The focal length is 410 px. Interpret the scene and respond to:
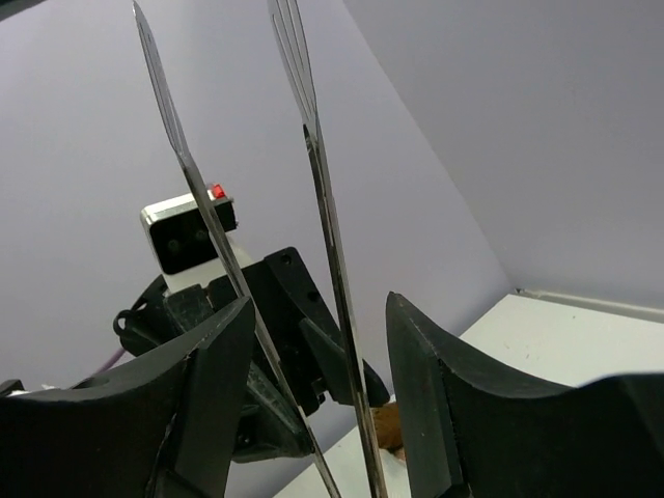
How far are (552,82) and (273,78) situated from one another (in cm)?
45.3

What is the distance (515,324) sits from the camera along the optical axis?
77.9 cm

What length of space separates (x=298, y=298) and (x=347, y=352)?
0.06 metres

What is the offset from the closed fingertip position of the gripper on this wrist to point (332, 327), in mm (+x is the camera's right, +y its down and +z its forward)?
(4, 23, 81)

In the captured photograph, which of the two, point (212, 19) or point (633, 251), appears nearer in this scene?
point (633, 251)

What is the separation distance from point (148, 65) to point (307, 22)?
301mm

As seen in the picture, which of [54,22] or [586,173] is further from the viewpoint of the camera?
[54,22]

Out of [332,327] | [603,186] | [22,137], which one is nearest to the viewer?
[332,327]

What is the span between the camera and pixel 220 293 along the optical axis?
0.26 meters

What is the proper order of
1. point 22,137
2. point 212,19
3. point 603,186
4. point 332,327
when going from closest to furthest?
point 332,327 < point 603,186 < point 22,137 < point 212,19

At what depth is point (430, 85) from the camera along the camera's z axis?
2.433ft

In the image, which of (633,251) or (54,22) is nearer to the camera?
(633,251)

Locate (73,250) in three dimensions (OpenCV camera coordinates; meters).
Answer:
(-0.420, -0.002, 0.653)

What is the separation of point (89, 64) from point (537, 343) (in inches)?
34.23

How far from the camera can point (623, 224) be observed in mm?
581

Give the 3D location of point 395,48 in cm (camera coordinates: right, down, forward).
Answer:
(11.5, -37.8, 75.7)

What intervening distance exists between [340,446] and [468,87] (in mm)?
675

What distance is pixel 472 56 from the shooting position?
2.038 feet

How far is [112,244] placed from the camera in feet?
2.19

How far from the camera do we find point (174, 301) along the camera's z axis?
9.26 inches

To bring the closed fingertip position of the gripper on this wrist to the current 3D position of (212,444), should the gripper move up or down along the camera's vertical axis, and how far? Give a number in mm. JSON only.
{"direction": "down", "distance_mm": 26}

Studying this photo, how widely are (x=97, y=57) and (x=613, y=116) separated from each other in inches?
29.72

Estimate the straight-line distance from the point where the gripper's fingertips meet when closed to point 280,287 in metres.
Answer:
0.12

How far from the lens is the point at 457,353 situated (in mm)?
89

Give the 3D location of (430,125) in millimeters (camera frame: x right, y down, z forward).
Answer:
(191, -252, 812)

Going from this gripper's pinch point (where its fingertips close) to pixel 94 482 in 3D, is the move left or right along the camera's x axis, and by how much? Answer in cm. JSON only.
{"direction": "left", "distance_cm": 2.7}

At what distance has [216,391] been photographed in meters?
0.10
